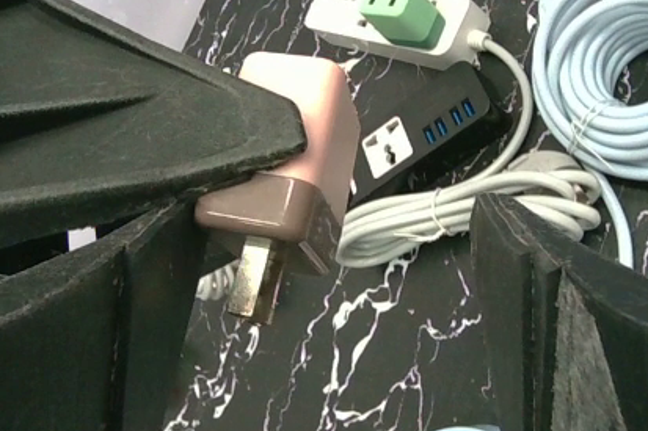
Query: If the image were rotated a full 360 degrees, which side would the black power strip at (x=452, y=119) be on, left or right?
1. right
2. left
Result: 1.
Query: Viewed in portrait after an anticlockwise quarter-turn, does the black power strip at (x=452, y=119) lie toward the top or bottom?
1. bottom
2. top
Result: 2.
